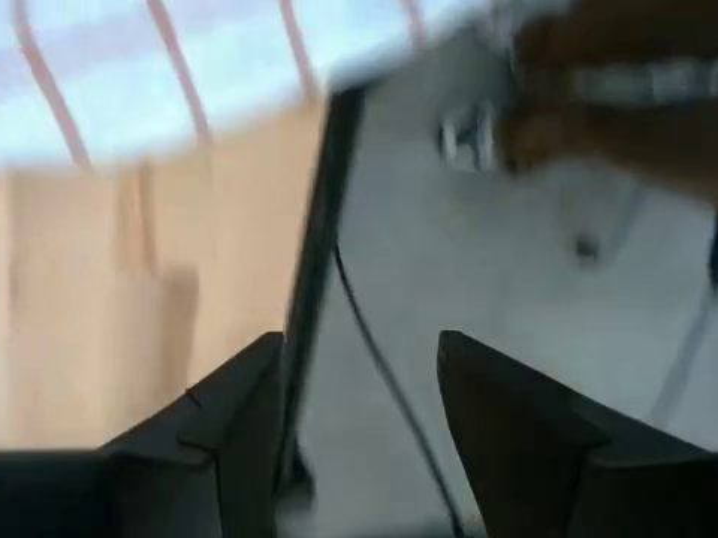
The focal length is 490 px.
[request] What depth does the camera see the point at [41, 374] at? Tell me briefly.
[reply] The camera sees the point at [41, 374] at a depth of 9.2 inches.
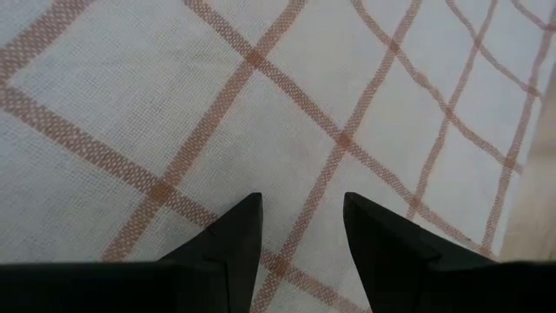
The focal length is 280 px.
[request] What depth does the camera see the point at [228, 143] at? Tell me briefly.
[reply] The camera sees the point at [228, 143] at a depth of 4.6 inches.
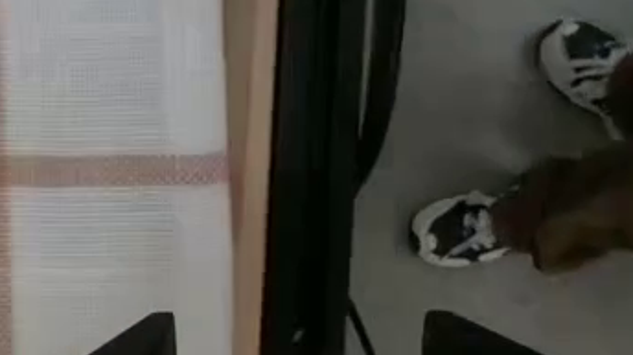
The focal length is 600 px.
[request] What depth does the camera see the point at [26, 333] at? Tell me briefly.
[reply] The camera sees the point at [26, 333] at a depth of 4.6 inches.
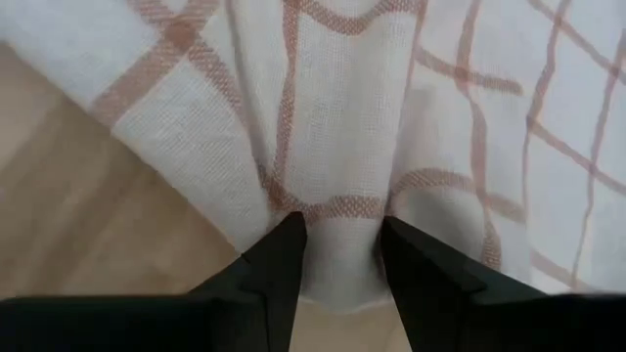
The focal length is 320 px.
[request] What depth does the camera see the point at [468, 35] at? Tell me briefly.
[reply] The camera sees the point at [468, 35] at a depth of 5.0 inches.
